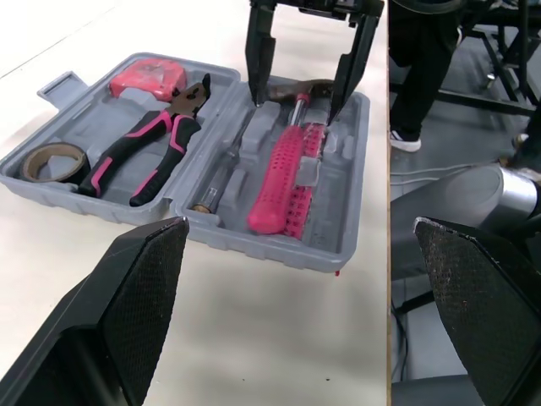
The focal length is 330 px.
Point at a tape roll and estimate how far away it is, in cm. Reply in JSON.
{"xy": [38, 156], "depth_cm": 24.2}
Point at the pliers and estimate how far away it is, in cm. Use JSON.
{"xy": [175, 120], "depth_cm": 27.5}
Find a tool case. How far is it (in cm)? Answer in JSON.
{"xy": [93, 118], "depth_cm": 28.0}
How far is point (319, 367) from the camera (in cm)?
17.2
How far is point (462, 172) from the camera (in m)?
0.383
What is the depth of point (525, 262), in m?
0.068
